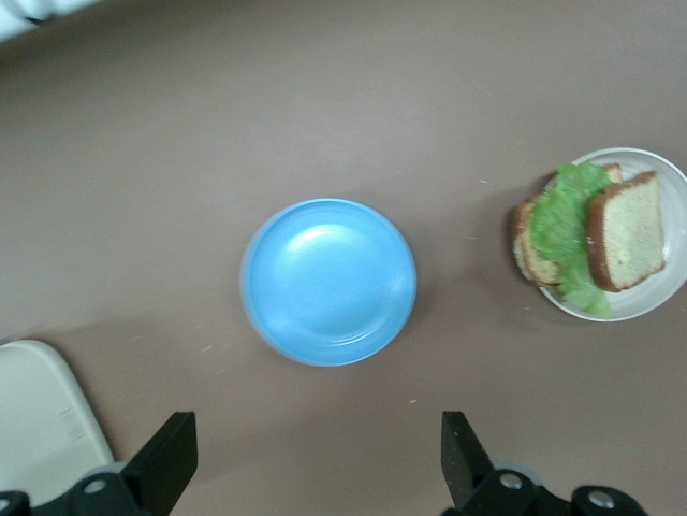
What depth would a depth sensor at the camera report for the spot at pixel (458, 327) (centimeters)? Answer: 51.2 centimetres
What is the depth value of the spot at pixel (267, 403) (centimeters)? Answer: 53.2 centimetres
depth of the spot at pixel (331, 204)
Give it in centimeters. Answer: 47.0 centimetres
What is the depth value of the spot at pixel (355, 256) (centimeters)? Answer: 48.9 centimetres
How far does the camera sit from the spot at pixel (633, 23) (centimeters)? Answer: 45.2 centimetres
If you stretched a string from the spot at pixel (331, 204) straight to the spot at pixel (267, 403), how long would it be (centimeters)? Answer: 26.7 centimetres
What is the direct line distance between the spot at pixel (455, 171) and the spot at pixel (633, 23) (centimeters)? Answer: 24.6 centimetres
